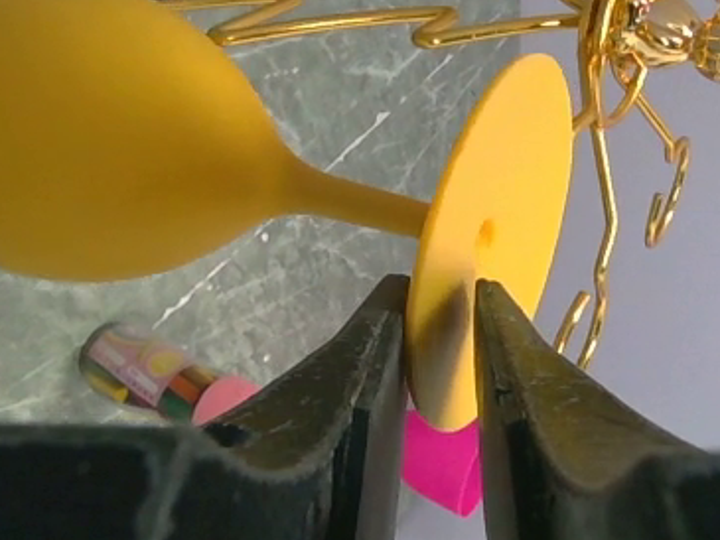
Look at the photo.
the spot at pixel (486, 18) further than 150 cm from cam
No
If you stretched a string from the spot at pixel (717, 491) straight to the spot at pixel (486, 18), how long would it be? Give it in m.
0.809 m
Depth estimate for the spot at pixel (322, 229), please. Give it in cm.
66.3 cm
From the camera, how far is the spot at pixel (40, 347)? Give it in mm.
463 mm
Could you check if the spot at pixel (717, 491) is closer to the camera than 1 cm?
No
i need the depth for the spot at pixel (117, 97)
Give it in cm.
16.2 cm
